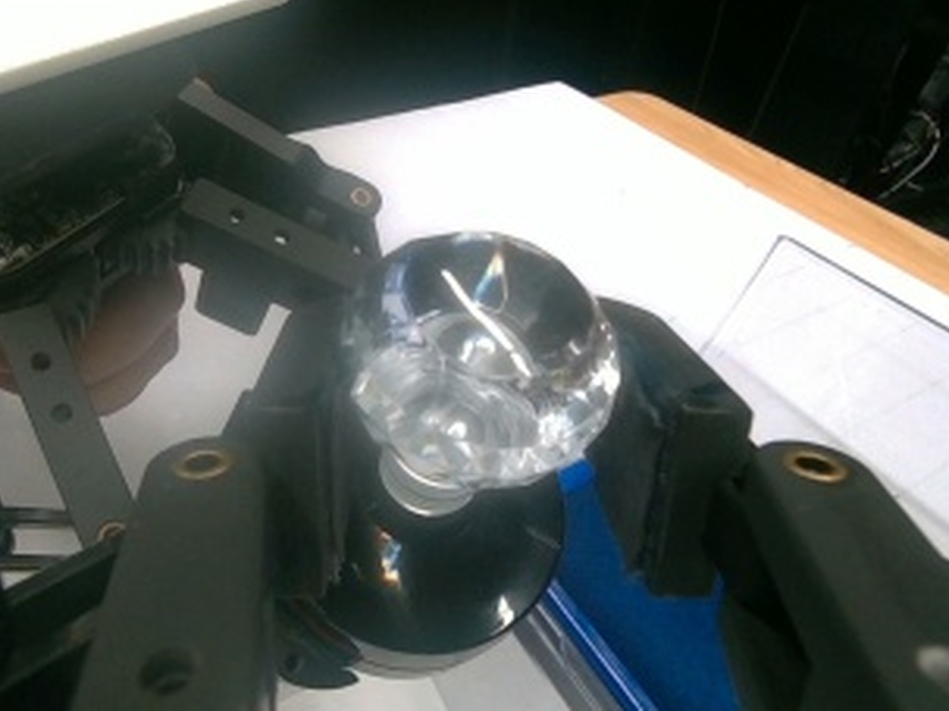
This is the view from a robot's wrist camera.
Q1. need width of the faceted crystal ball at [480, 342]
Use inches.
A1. 1.3 in

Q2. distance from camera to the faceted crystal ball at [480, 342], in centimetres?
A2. 7.9 cm

